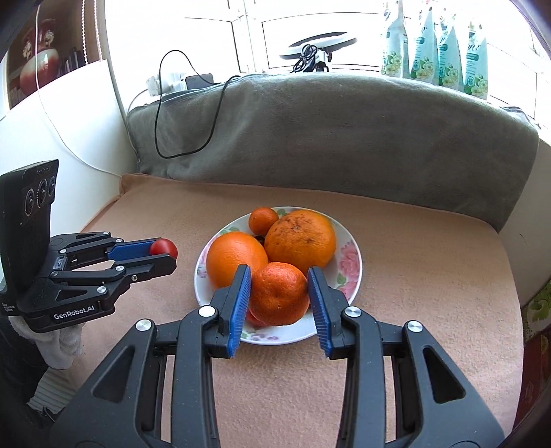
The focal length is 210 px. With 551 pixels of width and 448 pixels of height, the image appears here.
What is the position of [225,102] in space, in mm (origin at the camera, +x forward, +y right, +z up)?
(285, -78, 176)

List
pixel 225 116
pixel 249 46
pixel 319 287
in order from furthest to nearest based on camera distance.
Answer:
pixel 249 46 → pixel 225 116 → pixel 319 287

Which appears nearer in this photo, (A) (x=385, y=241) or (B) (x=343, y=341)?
(B) (x=343, y=341)

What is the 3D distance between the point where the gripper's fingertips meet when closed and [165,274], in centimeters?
9.6

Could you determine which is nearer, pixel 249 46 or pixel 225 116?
pixel 225 116

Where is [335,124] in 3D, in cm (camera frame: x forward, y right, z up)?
(24.1, 7.3, 11.7)

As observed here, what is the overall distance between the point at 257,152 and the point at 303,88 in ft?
0.374

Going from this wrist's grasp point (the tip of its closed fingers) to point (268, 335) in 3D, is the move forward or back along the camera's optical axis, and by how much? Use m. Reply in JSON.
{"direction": "forward", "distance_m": 0.032}

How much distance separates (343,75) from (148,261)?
0.933ft

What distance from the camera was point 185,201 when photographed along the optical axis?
1.265ft

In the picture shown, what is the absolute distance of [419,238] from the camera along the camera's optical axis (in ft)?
0.759

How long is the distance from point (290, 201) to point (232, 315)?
25.5cm

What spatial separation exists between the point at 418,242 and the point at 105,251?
351mm

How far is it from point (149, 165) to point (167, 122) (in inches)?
7.34

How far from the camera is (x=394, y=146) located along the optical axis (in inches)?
9.02

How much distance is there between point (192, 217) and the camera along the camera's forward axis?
1.132ft

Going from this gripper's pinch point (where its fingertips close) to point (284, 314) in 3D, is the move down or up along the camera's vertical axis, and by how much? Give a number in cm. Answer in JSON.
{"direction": "down", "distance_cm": 2.0}

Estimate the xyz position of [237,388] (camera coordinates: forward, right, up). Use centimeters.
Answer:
(13.9, -3.5, -15.0)

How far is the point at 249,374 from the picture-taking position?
15.1cm

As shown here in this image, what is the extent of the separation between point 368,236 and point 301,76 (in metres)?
0.225

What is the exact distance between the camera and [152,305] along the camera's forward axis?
0.219 m

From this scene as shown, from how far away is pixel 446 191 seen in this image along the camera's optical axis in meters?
0.230

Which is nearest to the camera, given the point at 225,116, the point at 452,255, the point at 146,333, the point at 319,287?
the point at 146,333

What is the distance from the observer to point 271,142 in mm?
284

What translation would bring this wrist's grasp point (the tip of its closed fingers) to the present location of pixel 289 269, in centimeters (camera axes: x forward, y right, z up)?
(-0.5, 0.6, 0.6)

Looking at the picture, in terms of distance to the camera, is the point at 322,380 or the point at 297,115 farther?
the point at 297,115

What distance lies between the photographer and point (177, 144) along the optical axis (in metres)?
0.367
